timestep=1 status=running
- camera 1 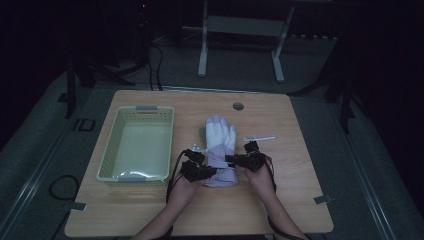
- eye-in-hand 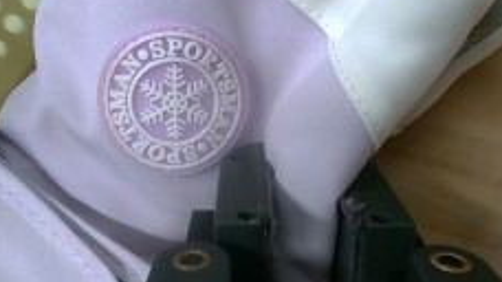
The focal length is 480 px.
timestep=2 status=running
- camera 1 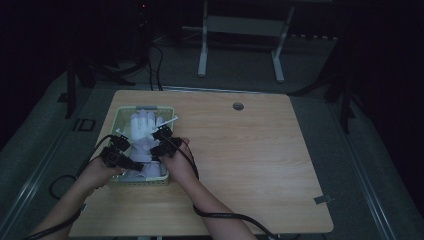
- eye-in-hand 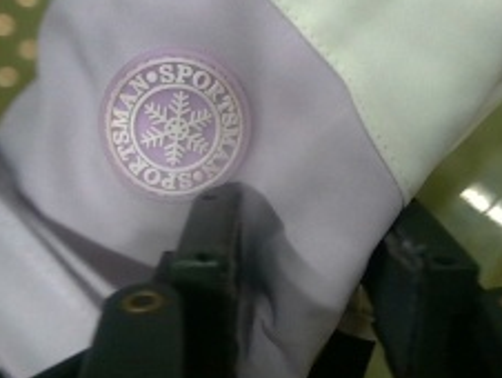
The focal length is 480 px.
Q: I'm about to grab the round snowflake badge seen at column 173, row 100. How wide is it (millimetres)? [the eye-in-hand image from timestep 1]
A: 27
